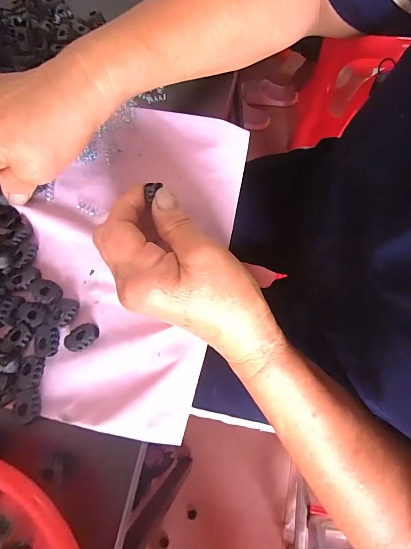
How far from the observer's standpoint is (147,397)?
250mm

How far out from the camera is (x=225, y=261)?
20.0 cm

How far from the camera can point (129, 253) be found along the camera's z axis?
7.85 inches

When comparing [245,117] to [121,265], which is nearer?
[121,265]

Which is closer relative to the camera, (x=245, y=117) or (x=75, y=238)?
(x=75, y=238)

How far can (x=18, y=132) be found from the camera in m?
0.209

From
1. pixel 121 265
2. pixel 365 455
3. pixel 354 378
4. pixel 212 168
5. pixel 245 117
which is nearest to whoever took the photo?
pixel 121 265

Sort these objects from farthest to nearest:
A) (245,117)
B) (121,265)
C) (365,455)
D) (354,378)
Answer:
(245,117)
(354,378)
(365,455)
(121,265)

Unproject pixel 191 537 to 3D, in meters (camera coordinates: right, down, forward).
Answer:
(-0.013, 0.612, 0.906)

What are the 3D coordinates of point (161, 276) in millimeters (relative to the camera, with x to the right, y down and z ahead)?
(-22, -2, 192)

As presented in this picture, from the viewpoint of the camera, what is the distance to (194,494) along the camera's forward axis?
36.57 inches

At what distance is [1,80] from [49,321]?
0.551 ft

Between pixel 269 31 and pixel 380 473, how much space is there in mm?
346

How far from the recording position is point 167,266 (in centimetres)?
19.7

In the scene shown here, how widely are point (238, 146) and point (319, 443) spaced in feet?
0.797

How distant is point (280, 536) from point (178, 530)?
0.251 meters

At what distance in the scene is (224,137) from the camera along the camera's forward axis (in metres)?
0.281

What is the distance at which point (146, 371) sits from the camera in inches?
10.03

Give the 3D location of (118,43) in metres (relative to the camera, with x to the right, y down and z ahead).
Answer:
(-0.058, -0.161, 0.208)

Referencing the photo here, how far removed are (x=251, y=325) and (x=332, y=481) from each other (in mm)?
123

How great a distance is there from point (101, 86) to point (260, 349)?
205mm

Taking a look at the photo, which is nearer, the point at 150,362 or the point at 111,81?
the point at 111,81

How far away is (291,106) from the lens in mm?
1053
